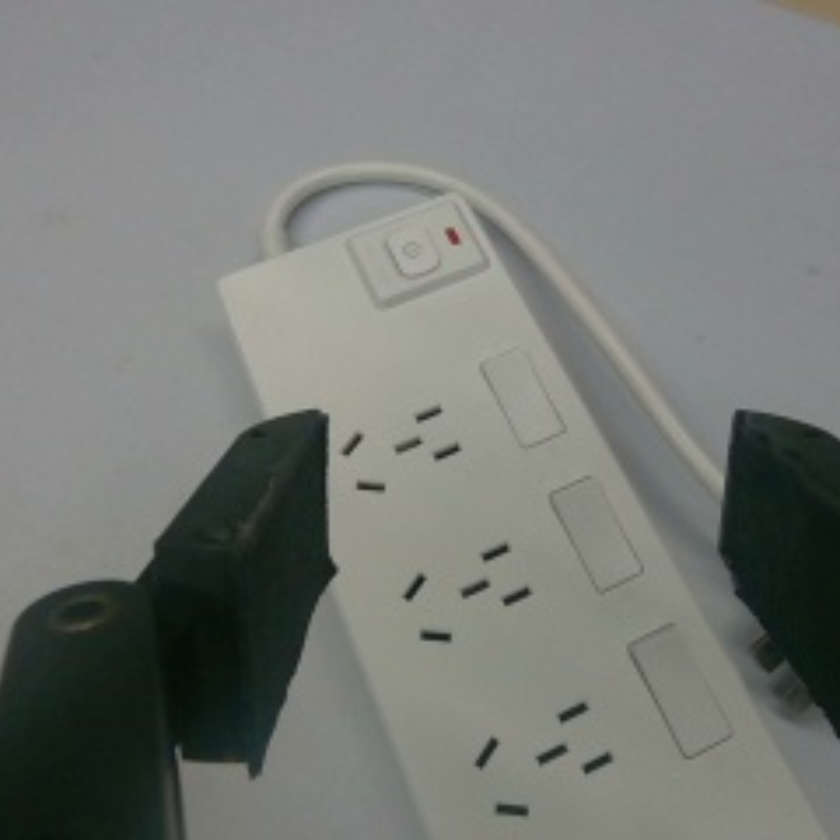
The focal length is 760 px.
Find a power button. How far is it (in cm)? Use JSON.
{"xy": [411, 243], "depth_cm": 23.7}
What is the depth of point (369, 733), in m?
0.207
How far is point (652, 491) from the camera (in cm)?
23.4
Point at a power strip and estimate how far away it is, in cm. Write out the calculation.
Pixel: (575, 726)
Endpoints: (359, 648), (636, 497)
Span in the image = √((636 − 359)² + (648 − 497)²) = 315 px
True span ≈ 8.3 cm
Depth = focal length × true span / span in the image = 760 × 8.3 / 315 = 20.0 cm
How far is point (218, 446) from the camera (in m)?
0.240
